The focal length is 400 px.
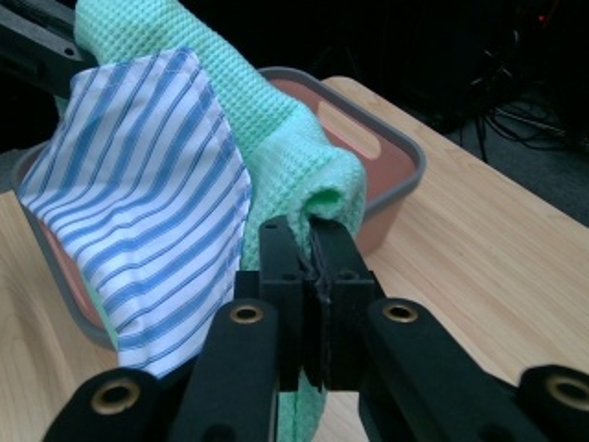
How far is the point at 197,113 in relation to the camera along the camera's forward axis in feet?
0.401

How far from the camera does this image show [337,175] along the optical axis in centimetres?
10.0

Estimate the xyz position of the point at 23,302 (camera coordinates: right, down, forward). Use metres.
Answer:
(-0.215, 0.065, 0.301)

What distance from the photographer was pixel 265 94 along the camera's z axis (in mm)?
134

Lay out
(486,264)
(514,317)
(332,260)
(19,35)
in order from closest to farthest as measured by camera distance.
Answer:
(332,260), (19,35), (514,317), (486,264)

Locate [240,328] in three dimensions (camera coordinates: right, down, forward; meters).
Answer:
(-0.009, 0.017, 0.064)

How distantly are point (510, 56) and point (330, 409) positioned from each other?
1.773 meters

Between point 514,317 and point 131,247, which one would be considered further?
point 514,317

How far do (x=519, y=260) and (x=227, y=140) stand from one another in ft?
1.098

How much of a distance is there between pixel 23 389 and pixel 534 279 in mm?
407

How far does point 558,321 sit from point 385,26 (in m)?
1.255

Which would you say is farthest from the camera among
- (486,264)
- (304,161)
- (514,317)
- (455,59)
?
(455,59)

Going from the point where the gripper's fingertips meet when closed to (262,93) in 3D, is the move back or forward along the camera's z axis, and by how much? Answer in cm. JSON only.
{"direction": "forward", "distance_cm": 2.1}

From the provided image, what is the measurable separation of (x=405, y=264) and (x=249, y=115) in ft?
0.850

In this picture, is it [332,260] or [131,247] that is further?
[131,247]

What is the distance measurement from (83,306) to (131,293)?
5.22 inches

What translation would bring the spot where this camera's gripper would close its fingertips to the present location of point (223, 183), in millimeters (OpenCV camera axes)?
(-23, -18, 12)

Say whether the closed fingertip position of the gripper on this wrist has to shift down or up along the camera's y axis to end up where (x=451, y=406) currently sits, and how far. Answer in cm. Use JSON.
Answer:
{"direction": "down", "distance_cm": 1.7}

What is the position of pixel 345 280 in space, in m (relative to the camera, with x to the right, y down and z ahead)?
(0.009, 0.011, 0.074)

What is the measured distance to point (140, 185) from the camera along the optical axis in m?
0.135

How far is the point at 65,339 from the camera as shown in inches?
11.19

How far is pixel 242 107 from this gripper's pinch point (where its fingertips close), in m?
0.051

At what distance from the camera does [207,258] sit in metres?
0.117

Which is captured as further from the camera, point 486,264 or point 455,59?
point 455,59

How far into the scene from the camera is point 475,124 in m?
1.697

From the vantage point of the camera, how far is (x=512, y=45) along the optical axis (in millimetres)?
1597

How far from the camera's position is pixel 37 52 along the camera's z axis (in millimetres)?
132
